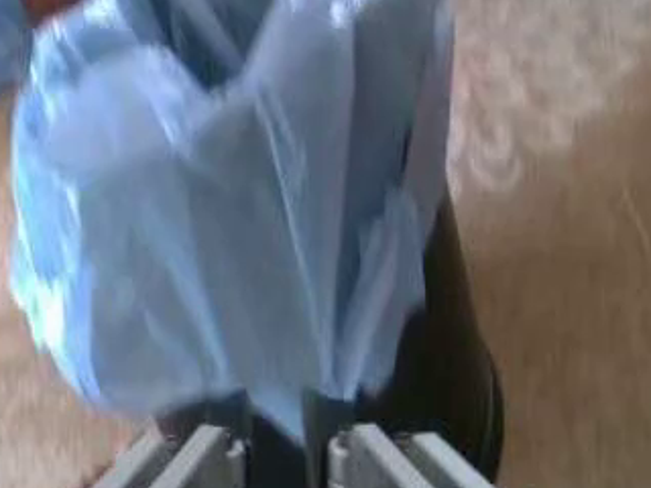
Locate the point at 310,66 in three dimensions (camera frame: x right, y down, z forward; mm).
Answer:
(-7, -51, 252)

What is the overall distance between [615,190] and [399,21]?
0.338 m

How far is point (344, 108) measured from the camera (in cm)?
25.8

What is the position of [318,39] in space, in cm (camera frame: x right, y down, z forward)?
(-0.4, -5.9, 25.5)

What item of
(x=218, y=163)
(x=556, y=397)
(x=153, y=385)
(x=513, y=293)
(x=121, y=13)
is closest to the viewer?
(x=218, y=163)

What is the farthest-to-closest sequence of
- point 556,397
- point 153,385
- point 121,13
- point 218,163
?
point 556,397
point 121,13
point 153,385
point 218,163

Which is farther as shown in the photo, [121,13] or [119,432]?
[119,432]

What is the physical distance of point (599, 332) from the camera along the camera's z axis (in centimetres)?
47.7

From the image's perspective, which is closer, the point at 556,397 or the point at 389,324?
the point at 389,324

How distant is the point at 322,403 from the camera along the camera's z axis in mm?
293

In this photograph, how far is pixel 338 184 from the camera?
26.2 cm

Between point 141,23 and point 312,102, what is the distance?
0.206 metres

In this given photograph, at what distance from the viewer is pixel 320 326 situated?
0.276m

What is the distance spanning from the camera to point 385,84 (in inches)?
10.78

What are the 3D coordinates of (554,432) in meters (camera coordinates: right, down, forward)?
(0.141, 0.088, 0.442)

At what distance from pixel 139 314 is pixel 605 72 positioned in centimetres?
51.7

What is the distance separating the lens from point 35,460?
1.881 feet

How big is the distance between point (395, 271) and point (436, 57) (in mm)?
78

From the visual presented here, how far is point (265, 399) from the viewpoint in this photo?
28.9cm

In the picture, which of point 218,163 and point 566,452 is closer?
point 218,163

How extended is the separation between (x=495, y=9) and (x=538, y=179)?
249mm

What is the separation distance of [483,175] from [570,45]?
16.1 cm

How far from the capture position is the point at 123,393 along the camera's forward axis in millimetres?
281
